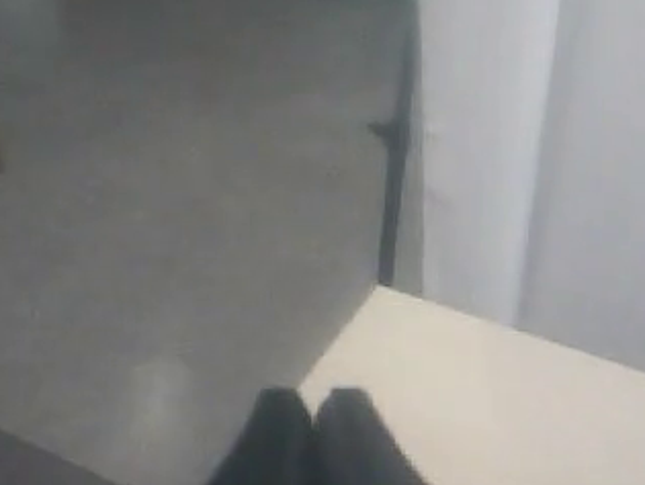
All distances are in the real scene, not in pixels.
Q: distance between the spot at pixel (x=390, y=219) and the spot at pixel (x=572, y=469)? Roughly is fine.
0.6 m
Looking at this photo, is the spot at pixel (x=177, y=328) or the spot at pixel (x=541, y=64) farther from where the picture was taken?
the spot at pixel (x=177, y=328)
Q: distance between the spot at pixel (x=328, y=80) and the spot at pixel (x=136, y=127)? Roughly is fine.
0.6 m
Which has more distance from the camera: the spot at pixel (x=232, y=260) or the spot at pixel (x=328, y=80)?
the spot at pixel (x=328, y=80)
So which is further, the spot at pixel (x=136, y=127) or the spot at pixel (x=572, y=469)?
the spot at pixel (x=136, y=127)
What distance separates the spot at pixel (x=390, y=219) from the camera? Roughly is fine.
1.3 m
